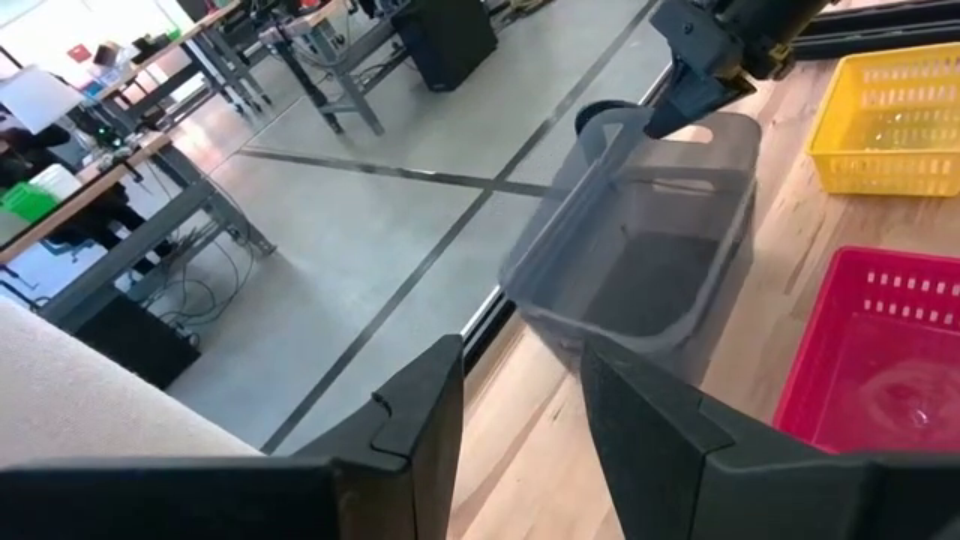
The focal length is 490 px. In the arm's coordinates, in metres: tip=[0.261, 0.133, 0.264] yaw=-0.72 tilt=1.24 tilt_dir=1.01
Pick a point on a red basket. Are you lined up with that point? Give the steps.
Red basket: at (872, 392)
Spot straight below the gripper: below the image
Gap right in the image ≈ 0.148 m
Gap up in the image ≈ 0.119 m
Image right, in the arm's axes = (cos(yaw), sin(yaw)) = (cos(-0.72), sin(-0.72)) = (0.752, -0.659)
Image up, in the arm's axes = (-sin(yaw), cos(yaw)) = (0.659, 0.752)
Move = gap right × image right + gap up × image up = 0.148 × (0.752, -0.659) + 0.119 × (0.659, 0.752) = (0.190, -0.008) m
Target = tip + move = (0.261, 0.133) + (0.190, -0.008) = (0.451, 0.125) m
Length of the move = √(0.190² + (-0.008)²) = 0.190 m
Lined up (within 0.02 m)? 0.190 ≥ 0.02, so no
